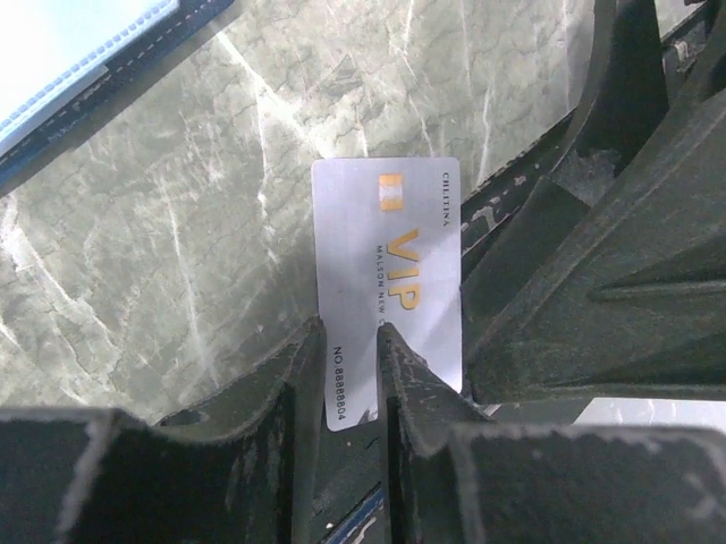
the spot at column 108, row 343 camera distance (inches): 4.8
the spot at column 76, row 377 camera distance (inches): 4.7
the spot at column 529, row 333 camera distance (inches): 4.2
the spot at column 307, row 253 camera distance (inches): 5.7
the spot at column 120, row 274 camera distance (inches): 4.8
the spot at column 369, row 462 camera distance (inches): 6.6
